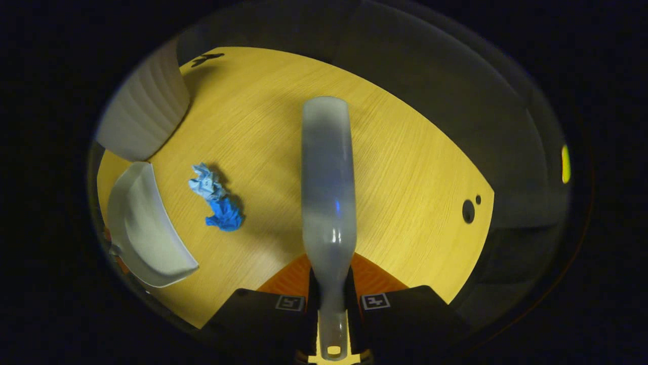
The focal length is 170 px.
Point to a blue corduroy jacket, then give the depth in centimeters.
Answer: There isn't a blue corduroy jacket in this view.
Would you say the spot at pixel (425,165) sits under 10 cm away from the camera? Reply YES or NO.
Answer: NO.
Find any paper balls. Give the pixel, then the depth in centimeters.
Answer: (215,200), 15.2 cm
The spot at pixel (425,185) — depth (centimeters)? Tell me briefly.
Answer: Depth: 23.2 cm.
